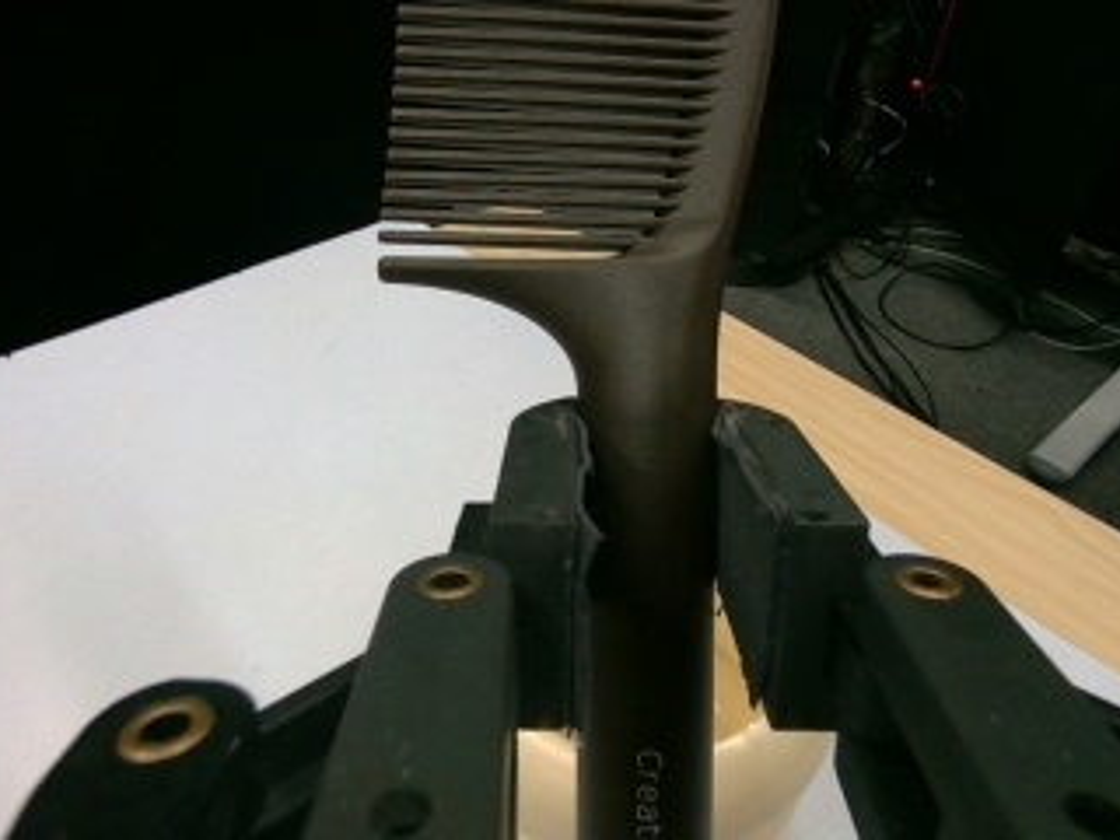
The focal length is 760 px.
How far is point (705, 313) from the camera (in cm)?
9.5
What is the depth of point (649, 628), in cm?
9.4
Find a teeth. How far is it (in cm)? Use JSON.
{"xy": [551, 89], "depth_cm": 9.3}
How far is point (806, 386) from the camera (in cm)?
42.4
